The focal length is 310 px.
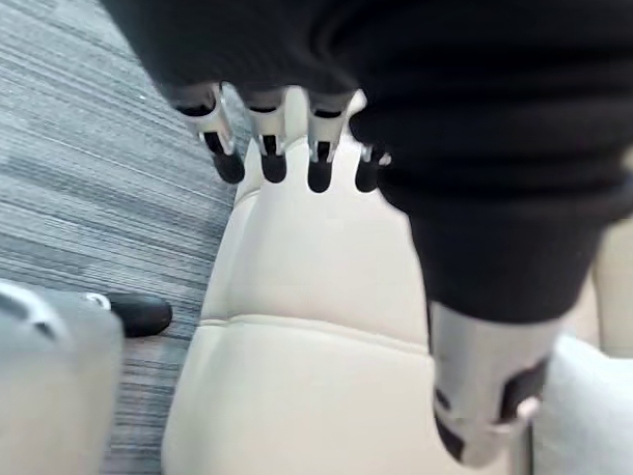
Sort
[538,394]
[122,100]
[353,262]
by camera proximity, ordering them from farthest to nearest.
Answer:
[122,100] → [353,262] → [538,394]

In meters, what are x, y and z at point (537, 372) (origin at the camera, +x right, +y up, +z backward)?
(0.047, -0.029, -0.066)

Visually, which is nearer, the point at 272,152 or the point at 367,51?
the point at 367,51

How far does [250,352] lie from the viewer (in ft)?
0.802

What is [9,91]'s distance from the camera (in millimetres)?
494

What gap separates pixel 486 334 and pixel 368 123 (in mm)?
47

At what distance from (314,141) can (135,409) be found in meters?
0.532

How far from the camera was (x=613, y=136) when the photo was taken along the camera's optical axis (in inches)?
1.86

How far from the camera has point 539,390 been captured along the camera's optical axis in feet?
0.231

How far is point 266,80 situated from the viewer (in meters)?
0.076

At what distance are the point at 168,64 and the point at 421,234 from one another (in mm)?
71

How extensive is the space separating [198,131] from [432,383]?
263 millimetres

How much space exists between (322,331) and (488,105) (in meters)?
0.218

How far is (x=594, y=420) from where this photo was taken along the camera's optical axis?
0.929ft

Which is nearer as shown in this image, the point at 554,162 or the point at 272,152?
the point at 554,162

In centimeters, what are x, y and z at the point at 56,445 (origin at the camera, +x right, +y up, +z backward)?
(-10.9, -8.7, -12.9)

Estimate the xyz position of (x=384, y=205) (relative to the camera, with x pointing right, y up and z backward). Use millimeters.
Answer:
(62, 29, -288)

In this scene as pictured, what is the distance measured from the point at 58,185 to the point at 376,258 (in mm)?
522

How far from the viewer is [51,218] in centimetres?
48.6

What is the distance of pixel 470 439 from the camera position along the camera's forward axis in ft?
0.267

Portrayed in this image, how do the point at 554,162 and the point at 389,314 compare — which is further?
the point at 389,314

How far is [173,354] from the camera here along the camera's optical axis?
1.710ft

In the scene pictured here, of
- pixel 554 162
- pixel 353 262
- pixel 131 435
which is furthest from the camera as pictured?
pixel 131 435
